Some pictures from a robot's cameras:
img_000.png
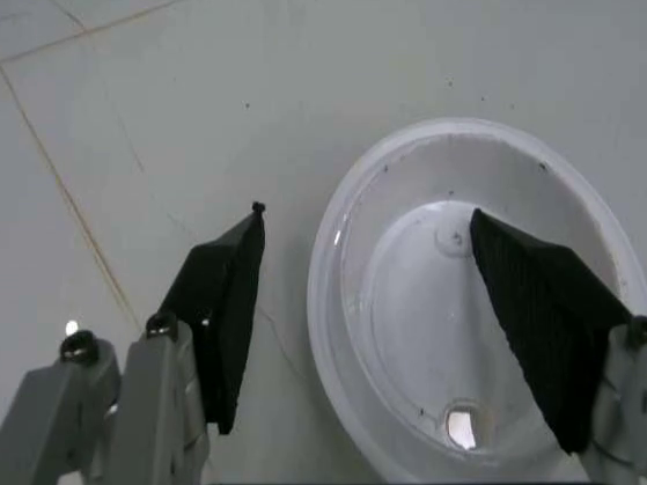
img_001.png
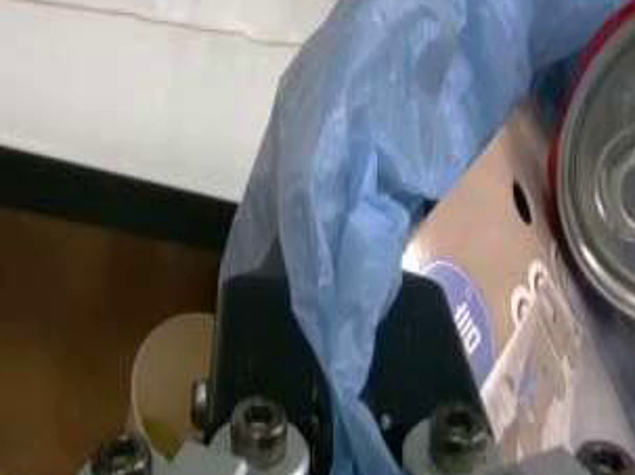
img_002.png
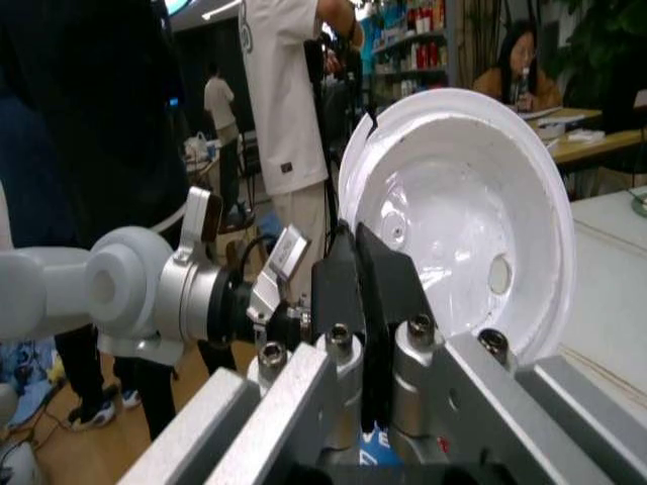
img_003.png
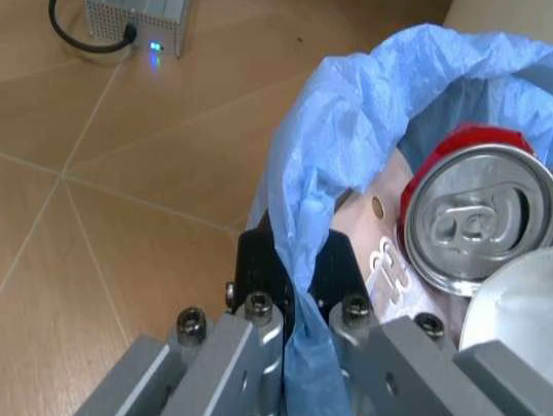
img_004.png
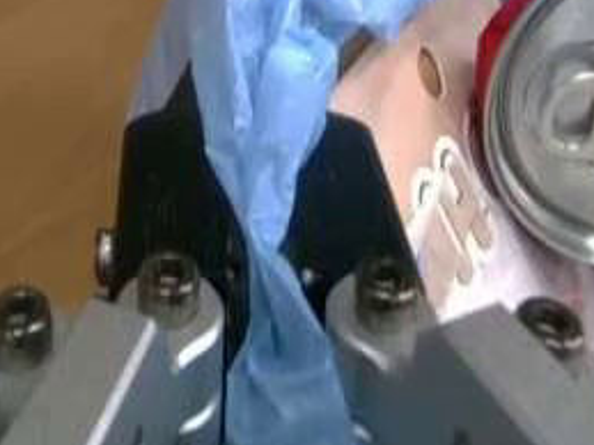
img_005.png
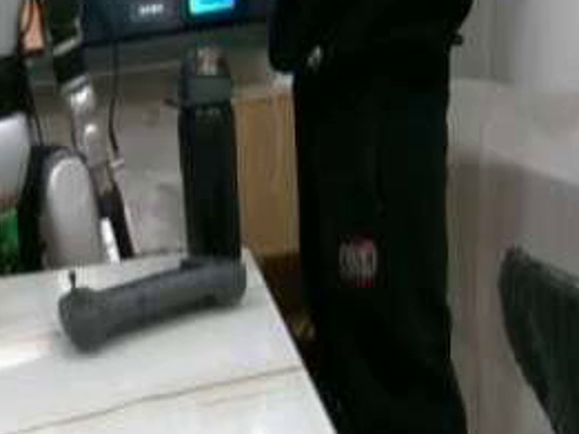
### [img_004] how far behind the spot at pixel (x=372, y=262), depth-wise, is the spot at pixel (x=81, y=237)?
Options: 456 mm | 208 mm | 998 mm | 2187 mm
456 mm

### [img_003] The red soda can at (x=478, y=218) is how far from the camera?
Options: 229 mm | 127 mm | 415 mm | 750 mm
127 mm

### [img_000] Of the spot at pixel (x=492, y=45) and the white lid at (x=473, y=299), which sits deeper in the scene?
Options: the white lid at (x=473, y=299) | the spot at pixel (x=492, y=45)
the spot at pixel (x=492, y=45)

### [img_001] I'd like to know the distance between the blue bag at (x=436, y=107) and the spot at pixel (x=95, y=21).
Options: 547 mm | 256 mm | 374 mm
256 mm

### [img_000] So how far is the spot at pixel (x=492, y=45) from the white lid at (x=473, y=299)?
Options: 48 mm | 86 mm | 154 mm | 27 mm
86 mm

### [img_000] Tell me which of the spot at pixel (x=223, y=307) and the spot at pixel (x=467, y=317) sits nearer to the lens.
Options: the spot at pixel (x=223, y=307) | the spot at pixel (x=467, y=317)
the spot at pixel (x=223, y=307)

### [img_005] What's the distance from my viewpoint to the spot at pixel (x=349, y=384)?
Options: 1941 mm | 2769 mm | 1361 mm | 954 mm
1361 mm

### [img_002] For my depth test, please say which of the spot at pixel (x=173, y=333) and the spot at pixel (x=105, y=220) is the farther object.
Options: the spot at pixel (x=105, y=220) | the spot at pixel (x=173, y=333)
the spot at pixel (x=105, y=220)

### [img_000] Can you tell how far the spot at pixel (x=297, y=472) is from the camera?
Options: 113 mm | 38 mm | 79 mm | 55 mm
113 mm

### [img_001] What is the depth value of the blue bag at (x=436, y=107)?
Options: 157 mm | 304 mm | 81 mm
157 mm

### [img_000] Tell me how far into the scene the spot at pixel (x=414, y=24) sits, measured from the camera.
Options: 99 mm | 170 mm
170 mm

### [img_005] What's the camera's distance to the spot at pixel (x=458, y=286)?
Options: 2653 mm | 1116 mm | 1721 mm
1721 mm

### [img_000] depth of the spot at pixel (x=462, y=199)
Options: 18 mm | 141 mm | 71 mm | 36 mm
141 mm

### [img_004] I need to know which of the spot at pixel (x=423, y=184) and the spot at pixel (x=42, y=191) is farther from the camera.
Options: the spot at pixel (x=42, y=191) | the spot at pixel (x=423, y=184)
the spot at pixel (x=42, y=191)

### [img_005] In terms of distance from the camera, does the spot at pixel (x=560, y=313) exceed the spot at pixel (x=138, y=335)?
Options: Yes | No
No

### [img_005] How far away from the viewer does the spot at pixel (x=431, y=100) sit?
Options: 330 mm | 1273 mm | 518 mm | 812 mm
1273 mm

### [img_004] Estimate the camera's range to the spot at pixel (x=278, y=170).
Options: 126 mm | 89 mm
89 mm

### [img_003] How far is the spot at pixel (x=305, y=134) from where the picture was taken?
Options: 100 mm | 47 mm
100 mm

